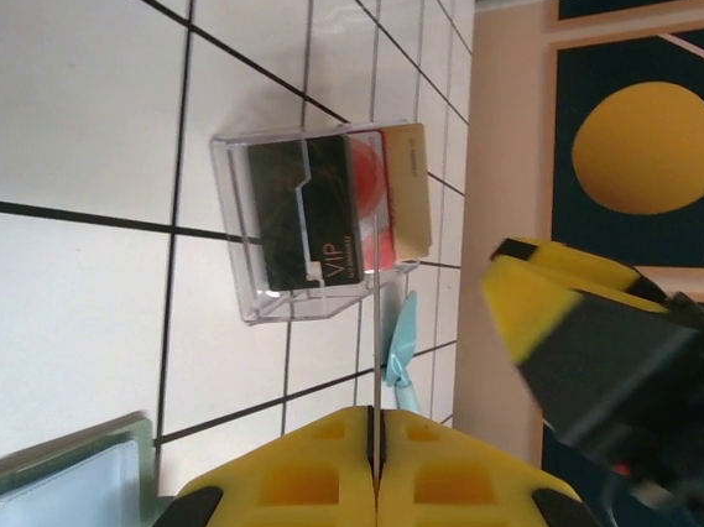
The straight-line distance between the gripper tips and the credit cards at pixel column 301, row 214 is 0.18 meters.
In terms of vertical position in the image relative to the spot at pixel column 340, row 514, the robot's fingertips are further up.
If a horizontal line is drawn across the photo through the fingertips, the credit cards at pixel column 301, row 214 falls above it.
